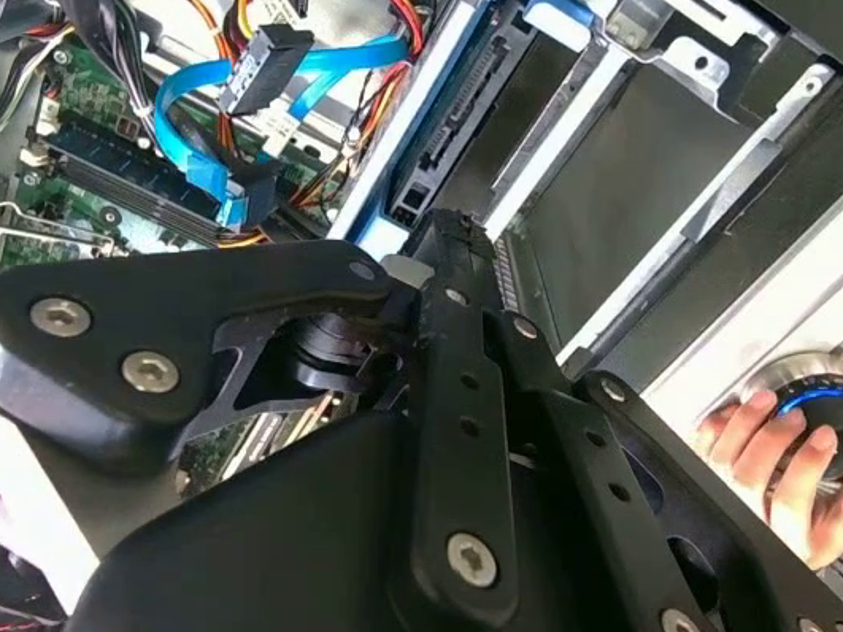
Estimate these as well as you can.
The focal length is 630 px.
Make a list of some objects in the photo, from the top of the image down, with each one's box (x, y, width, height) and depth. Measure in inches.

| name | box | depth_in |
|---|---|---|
| black cable connector | [219, 24, 95, 92] | 5.4 |
| blue flat cable | [154, 37, 254, 190] | 6.2 |
| blue flat cable | [289, 73, 59, 48] | 10.3 |

